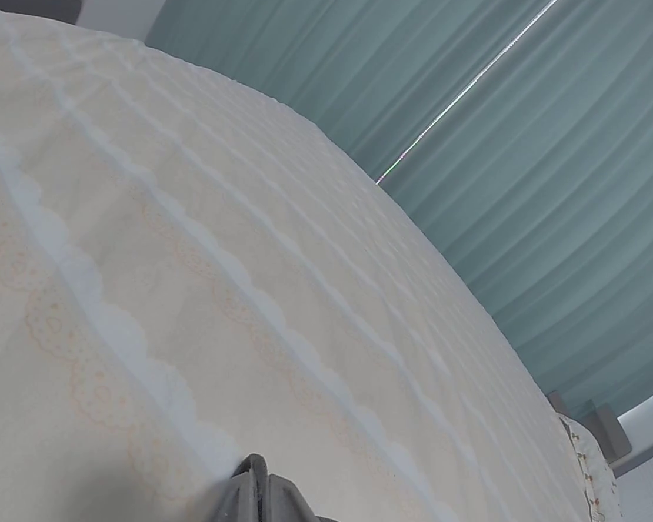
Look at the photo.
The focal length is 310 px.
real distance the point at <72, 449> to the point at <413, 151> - 142 cm
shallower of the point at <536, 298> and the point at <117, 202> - the point at <117, 202>
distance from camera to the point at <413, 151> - 131 cm
